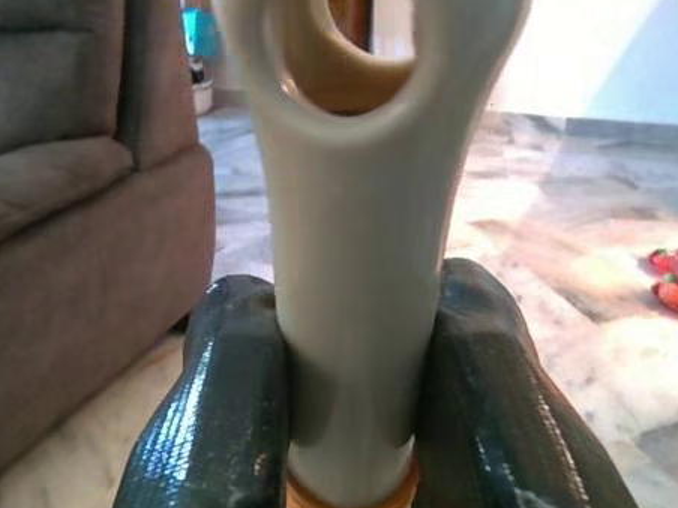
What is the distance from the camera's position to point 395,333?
0.075 m

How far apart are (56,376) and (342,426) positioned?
3.320ft

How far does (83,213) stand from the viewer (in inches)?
37.63

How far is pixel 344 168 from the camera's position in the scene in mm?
61

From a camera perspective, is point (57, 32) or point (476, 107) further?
point (57, 32)

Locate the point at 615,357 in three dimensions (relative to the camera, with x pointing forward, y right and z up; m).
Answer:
(1.310, 0.580, -0.219)

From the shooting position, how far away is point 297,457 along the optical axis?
0.089m

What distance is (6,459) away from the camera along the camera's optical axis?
3.042 feet

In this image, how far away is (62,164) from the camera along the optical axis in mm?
938

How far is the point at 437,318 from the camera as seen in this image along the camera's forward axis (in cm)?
8.2

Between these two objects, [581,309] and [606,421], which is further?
[581,309]

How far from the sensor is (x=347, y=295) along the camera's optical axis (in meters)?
0.070

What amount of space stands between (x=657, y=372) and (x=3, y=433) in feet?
4.005

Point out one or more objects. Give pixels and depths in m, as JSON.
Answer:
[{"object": "broom handle", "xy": [366, 212], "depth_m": 0.063}]

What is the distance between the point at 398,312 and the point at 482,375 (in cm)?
1.2

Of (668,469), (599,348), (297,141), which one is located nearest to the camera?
(297,141)

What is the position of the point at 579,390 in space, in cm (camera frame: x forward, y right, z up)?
(122.2, 47.3, -27.0)
